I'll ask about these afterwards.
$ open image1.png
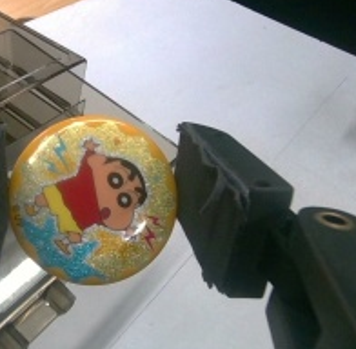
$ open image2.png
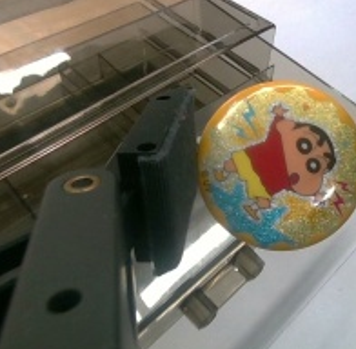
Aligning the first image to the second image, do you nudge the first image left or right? Right
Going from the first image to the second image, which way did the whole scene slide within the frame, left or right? Right
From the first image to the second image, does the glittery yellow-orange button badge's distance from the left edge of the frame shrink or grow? Grow
